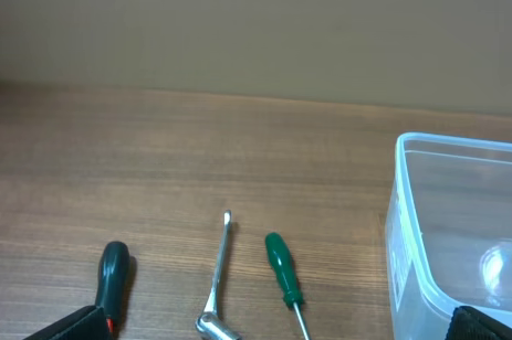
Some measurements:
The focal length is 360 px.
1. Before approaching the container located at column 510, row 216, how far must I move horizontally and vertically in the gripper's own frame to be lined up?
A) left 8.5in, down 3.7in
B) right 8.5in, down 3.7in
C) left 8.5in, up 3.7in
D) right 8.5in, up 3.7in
B)
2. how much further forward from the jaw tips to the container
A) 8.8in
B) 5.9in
A)
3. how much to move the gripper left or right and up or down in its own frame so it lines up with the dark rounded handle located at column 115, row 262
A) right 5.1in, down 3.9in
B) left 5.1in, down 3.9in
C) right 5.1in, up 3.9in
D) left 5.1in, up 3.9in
B)
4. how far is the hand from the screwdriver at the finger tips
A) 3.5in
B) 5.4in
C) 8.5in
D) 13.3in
C)
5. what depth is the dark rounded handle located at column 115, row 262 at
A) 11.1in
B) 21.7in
A)
